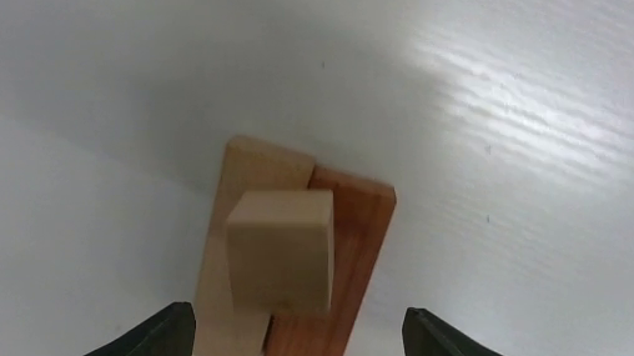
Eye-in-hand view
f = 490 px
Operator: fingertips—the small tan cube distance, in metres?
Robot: 0.029
